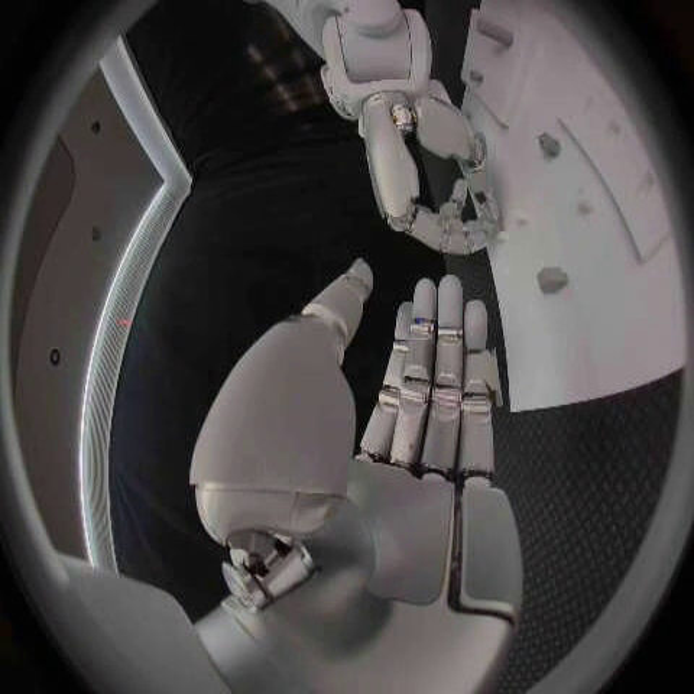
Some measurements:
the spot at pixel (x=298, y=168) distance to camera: 42 inches
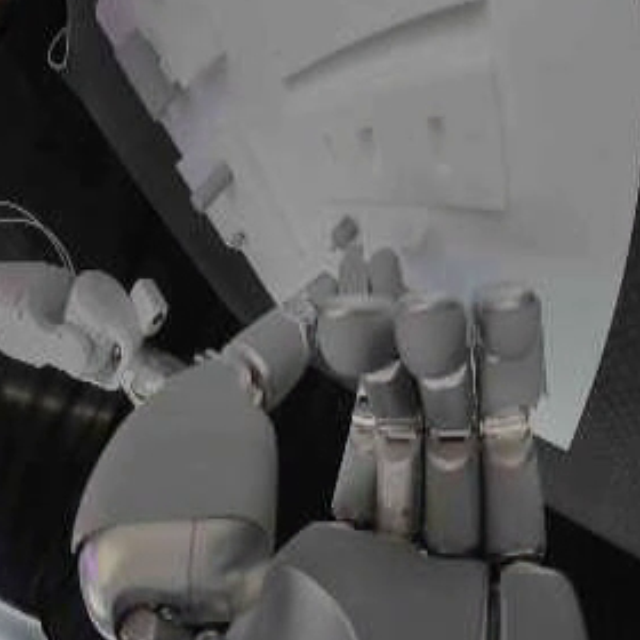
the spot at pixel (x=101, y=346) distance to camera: 12 inches
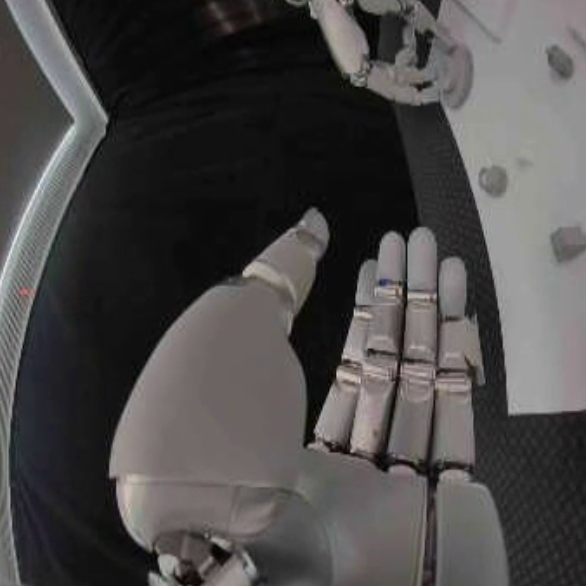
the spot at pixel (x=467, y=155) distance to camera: 8 inches
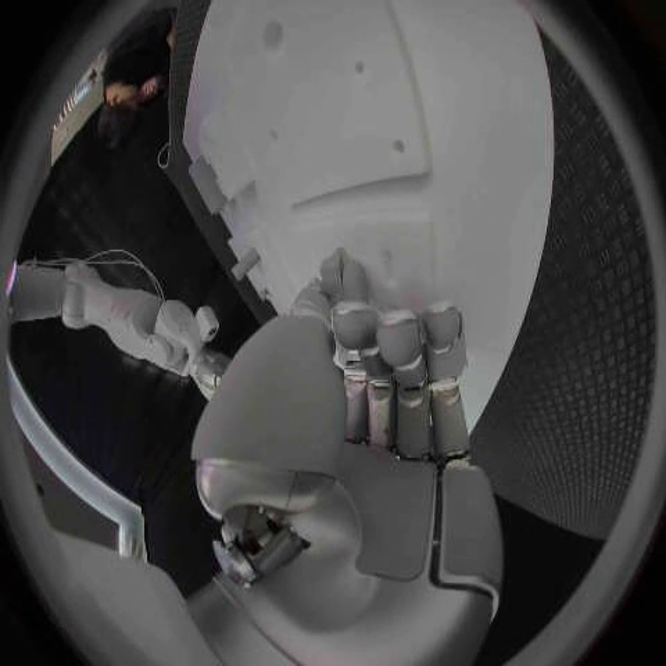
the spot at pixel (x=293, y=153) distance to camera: 4 inches
